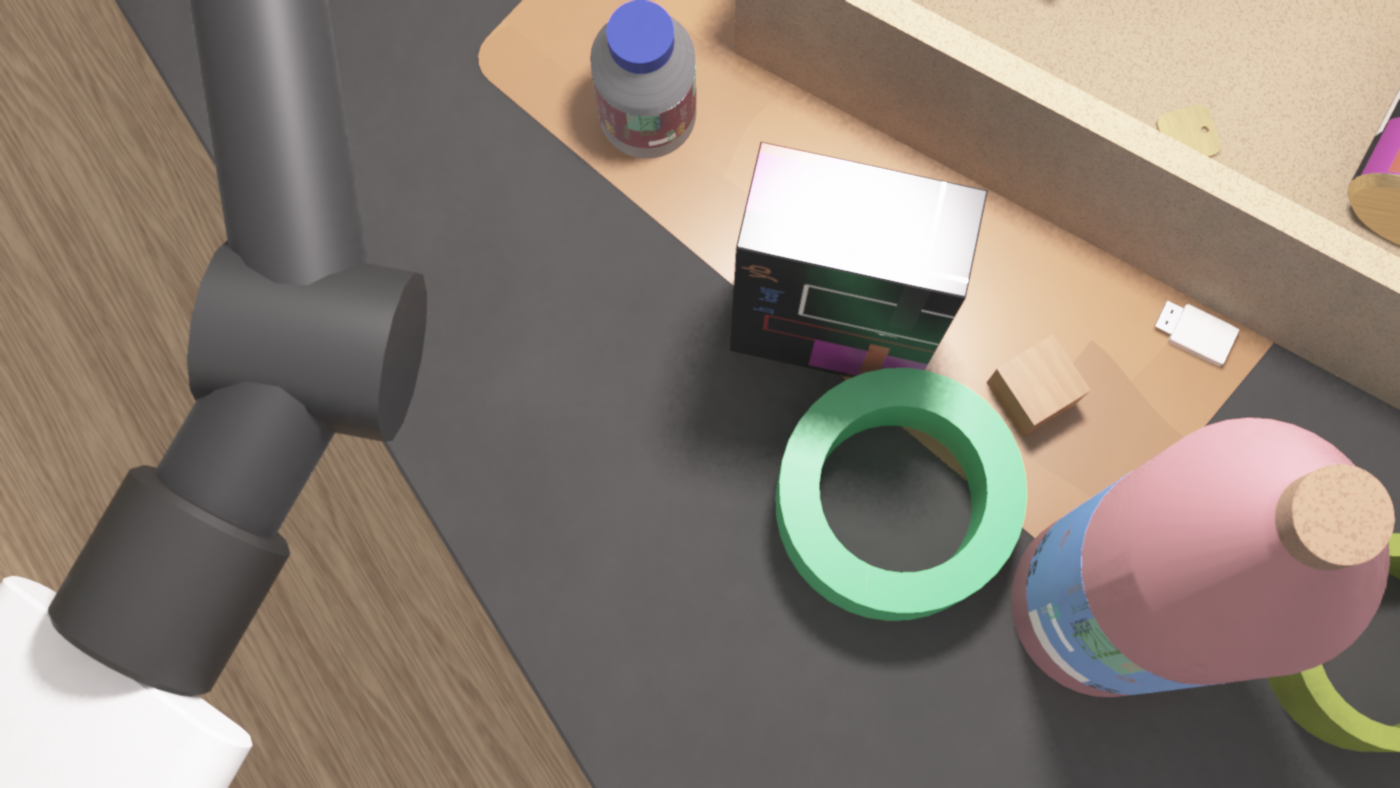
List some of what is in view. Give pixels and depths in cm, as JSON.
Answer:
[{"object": "box", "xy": [849, 263], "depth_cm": 66.2}]

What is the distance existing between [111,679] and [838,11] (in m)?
0.410

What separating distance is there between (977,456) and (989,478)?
1.3cm

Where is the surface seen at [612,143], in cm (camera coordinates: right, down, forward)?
(-4.4, -12.5, 85.7)

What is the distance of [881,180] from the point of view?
669mm

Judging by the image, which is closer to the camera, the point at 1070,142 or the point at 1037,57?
the point at 1070,142

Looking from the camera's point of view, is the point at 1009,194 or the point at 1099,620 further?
the point at 1009,194

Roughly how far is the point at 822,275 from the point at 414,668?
99.4 centimetres

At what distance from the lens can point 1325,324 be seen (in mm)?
785

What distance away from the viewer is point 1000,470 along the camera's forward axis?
775 millimetres

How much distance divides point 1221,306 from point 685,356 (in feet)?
0.853

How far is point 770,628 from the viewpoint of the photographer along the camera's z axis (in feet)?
2.658

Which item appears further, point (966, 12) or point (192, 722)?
point (966, 12)

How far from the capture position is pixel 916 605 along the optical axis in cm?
76.3

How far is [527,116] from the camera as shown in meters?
0.862

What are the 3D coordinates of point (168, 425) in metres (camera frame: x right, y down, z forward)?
(-0.500, 0.030, 1.618)

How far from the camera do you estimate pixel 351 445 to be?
1613 millimetres

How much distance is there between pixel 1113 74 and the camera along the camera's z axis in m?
0.861
